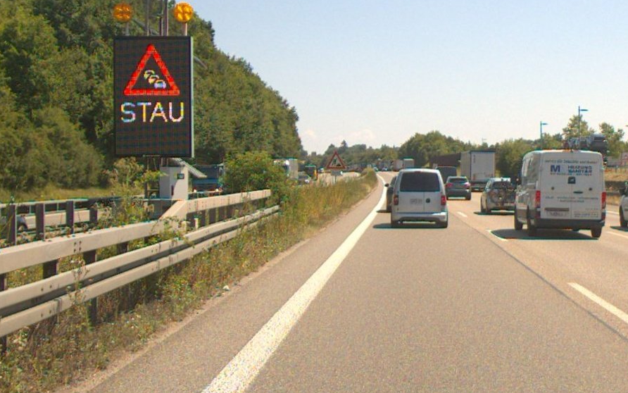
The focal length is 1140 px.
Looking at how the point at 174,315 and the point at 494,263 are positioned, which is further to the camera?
the point at 494,263

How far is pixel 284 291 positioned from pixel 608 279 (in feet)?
18.1

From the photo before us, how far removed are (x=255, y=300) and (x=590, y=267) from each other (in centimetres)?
814

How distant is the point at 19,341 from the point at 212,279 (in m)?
7.87

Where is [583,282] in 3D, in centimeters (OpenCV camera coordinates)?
(417, 128, 1734)

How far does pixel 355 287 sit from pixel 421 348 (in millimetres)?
5986

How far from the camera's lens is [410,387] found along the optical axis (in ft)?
28.3

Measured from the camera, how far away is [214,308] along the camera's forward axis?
14069mm

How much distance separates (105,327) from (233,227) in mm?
9864

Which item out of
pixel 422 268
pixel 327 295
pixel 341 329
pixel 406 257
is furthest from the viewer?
pixel 406 257

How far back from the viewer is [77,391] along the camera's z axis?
27.9 feet

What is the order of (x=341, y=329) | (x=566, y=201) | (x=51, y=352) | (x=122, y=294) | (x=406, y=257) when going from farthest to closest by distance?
1. (x=566, y=201)
2. (x=406, y=257)
3. (x=122, y=294)
4. (x=341, y=329)
5. (x=51, y=352)

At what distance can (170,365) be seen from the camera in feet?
31.9

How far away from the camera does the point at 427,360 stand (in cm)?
989

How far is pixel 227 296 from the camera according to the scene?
609 inches

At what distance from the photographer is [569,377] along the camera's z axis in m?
8.94

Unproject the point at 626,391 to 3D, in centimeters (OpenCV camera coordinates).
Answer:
(232, 139, 828)

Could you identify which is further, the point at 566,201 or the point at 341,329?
the point at 566,201

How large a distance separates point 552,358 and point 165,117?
1184 cm

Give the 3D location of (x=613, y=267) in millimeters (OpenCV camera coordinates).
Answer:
(5491, 1257, 20476)

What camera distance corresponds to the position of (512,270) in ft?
64.2

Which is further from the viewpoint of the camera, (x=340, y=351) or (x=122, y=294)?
(x=122, y=294)

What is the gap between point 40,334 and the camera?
9.41m
